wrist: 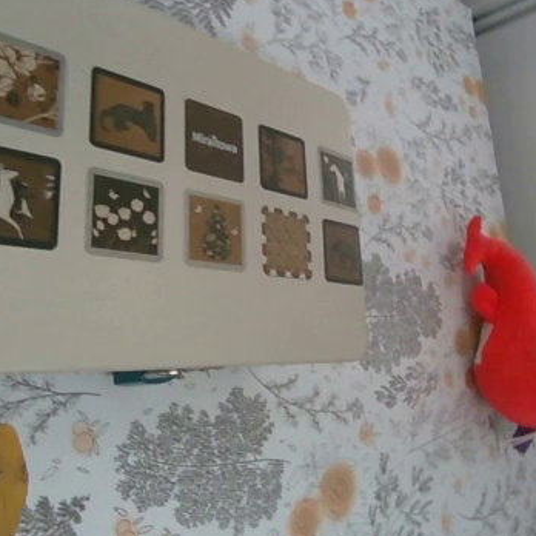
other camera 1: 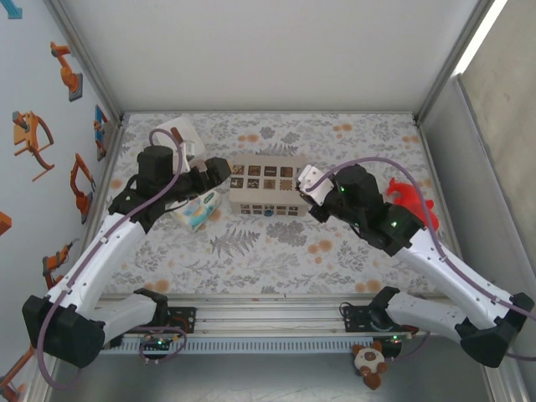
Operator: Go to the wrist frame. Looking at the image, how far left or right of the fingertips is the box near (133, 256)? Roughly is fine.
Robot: left 3in
